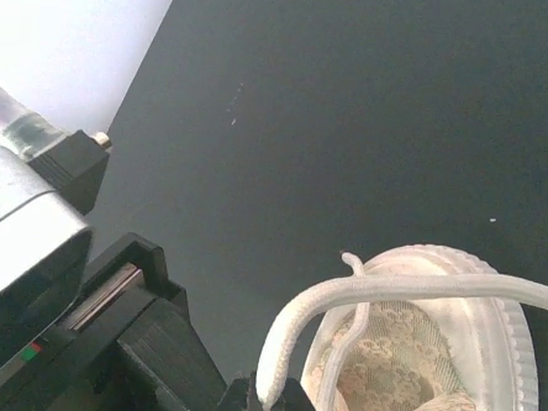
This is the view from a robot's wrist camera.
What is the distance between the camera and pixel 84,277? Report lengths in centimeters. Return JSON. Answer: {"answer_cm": 14.2}
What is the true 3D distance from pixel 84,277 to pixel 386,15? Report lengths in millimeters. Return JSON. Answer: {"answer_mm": 303}
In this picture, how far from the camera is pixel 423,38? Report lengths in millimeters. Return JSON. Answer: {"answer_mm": 325}
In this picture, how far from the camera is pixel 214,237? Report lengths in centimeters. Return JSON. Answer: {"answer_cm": 38.9}
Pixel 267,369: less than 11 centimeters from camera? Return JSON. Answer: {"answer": true}
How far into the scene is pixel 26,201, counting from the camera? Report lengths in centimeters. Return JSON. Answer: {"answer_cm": 8.0}
